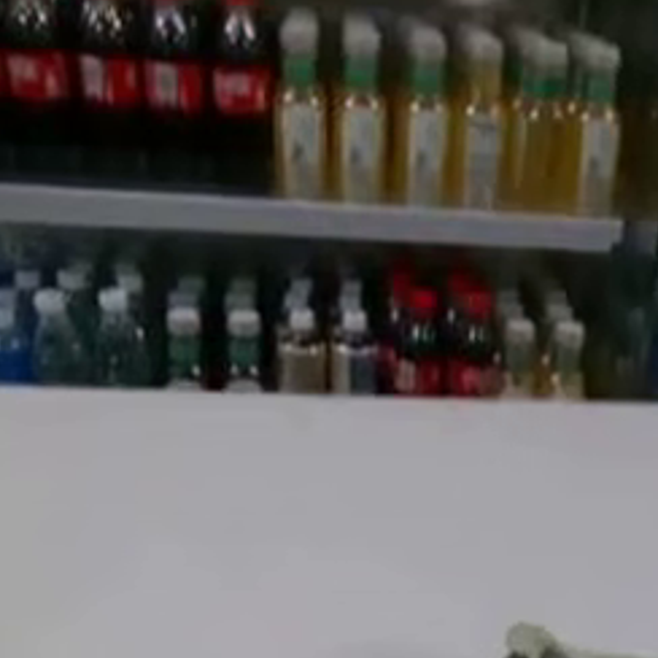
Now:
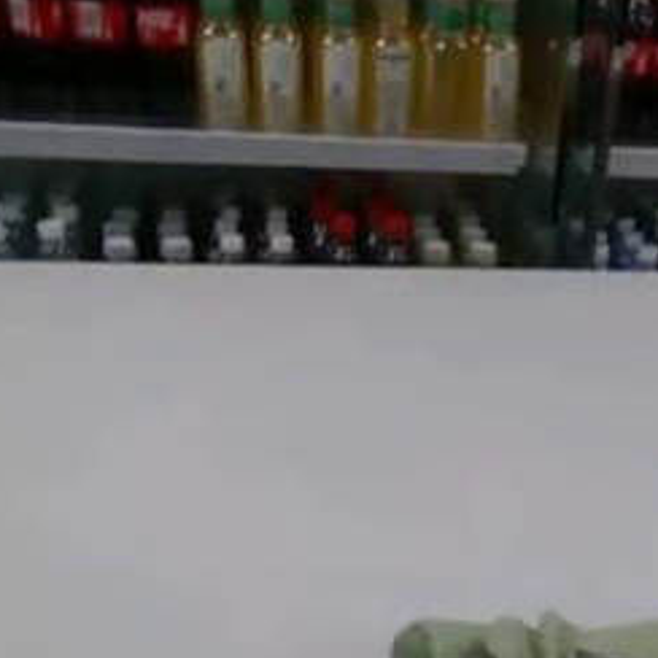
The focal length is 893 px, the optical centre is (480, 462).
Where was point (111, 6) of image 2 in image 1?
[188, 71]
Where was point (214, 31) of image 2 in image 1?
[294, 97]
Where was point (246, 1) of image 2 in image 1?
[330, 66]
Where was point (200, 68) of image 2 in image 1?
[278, 136]
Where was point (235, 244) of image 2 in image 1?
[305, 320]
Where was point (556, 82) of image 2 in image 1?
out of view
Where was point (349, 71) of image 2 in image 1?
[435, 141]
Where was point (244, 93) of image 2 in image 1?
[322, 162]
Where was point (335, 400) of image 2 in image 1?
[440, 617]
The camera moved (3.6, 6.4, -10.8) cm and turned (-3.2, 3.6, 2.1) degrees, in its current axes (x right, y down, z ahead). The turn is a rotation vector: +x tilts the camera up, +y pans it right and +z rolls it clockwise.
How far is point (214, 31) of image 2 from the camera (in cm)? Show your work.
Match in image 1: (294, 97)
Lens distortion: small
Corrected for the turn = (294, 97) rotated by (3.2, -3.6, -2.1) degrees = (214, 39)
Disparity in y = 39 − 31 = 8 px, too small to triangulate
Depth by eye ≈ 109.0 cm
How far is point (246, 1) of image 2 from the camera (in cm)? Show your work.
Match in image 1: (330, 66)
Lens distortion: small
Corrected for the turn = (330, 66) rotated by (3.2, -3.6, -2.1) degrees = (251, 6)
Disparity in x = 251 − 246 = 5 px, too small to triangulate
Depth by eye ≈ 110.3 cm
